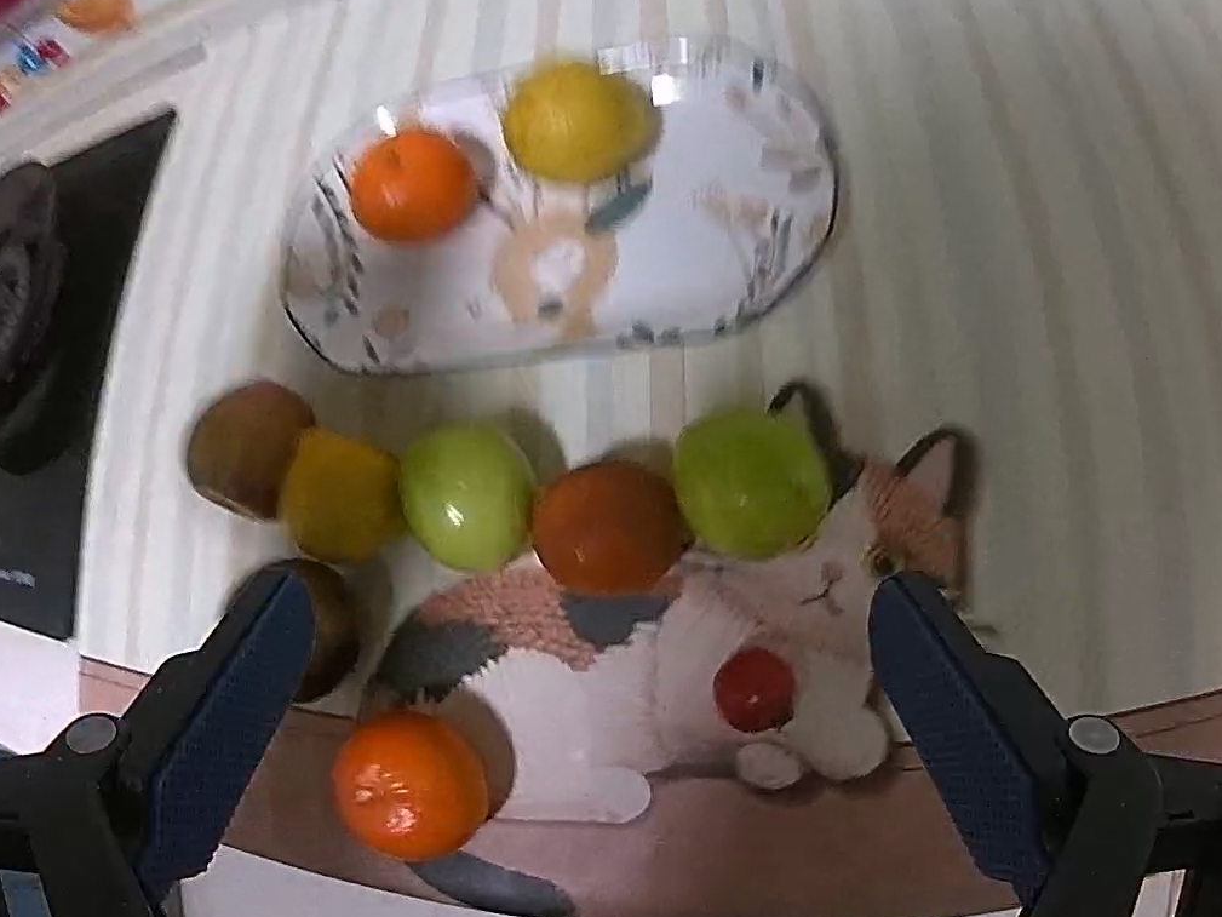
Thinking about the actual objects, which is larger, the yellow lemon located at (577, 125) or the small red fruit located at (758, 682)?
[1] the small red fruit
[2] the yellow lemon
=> 2
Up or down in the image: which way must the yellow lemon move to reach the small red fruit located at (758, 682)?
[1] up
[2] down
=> 2
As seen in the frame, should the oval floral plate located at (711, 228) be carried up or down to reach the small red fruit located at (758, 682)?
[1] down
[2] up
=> 1
